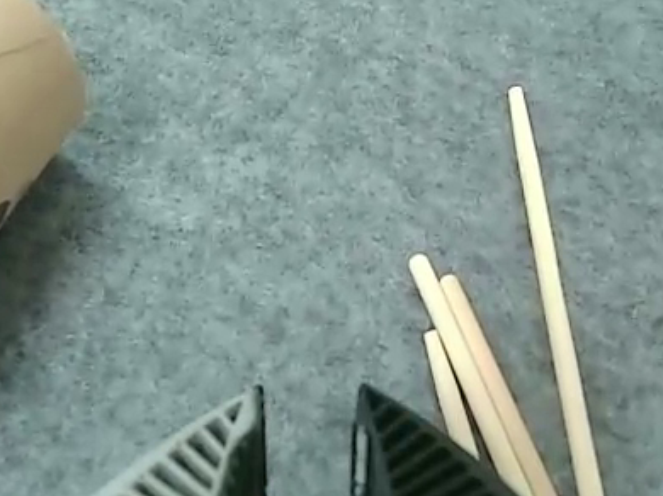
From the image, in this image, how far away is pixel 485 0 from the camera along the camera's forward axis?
256mm

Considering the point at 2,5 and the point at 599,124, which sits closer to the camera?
the point at 2,5

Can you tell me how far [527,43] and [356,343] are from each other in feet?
0.39

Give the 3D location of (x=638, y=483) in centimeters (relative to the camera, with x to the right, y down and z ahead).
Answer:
(7.9, 6.1, 19.3)

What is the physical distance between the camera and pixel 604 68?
0.819 feet

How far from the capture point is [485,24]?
0.25 m

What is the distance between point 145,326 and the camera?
0.654ft

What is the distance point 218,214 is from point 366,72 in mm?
66

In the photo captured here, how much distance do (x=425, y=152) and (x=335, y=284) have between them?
51mm

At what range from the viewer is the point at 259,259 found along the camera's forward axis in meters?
0.21

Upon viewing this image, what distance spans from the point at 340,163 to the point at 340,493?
0.305 feet

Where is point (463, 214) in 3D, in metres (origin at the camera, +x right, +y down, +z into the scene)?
(0.038, -0.010, 0.221)

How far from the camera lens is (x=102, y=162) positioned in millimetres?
218

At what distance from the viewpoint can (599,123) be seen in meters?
0.24

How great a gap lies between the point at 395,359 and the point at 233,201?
0.207ft

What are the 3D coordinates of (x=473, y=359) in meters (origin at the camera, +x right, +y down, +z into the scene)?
(0.037, 0.029, 0.199)

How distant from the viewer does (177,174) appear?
218 mm

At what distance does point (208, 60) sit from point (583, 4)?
12.6 centimetres

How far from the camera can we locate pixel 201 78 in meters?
0.23
